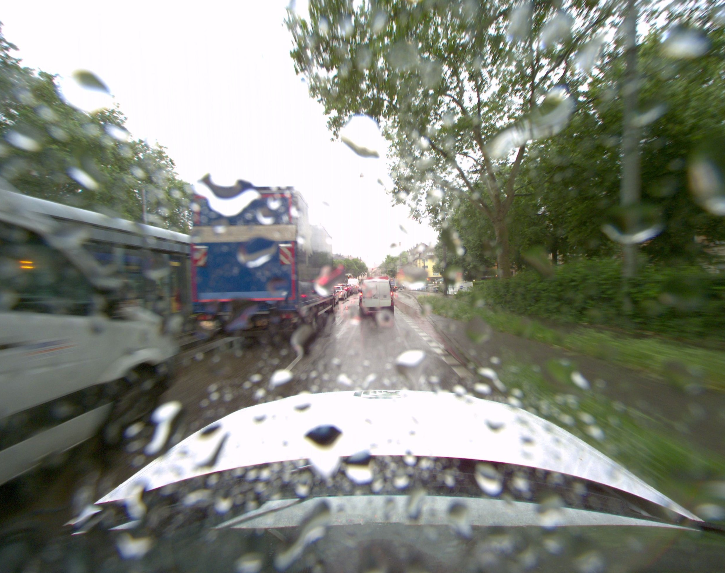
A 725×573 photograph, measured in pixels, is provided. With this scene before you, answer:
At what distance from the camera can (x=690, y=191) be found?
44.2 feet

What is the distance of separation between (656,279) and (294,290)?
8.75 m

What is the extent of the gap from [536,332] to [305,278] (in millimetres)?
5912

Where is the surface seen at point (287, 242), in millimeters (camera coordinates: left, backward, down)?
(1775, -6763, -1017)

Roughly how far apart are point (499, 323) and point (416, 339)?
306 cm

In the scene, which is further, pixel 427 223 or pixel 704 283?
pixel 427 223

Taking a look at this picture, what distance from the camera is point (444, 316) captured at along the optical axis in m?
12.5

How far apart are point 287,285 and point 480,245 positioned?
3333 centimetres

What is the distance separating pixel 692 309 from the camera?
19.2ft

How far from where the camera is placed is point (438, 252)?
1955 inches

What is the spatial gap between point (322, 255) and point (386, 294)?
701cm

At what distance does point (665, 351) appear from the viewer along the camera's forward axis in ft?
13.9

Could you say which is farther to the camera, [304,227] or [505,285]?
[505,285]

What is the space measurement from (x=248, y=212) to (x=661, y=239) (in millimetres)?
21452

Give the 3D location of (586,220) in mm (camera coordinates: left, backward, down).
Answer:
(-15763, -19418, -4574)

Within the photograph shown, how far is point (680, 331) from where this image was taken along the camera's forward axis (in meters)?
6.06

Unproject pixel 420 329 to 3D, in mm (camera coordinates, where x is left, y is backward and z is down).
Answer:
(-1934, -9351, 1406)

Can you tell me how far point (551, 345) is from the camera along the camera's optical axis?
5945 millimetres

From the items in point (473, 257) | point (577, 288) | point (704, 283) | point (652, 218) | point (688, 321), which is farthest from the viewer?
point (473, 257)

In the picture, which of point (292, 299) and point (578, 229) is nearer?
point (292, 299)

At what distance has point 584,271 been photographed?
854 centimetres

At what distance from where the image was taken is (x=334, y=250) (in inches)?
273

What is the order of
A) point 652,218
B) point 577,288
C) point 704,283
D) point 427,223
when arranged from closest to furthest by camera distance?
point 704,283
point 577,288
point 652,218
point 427,223
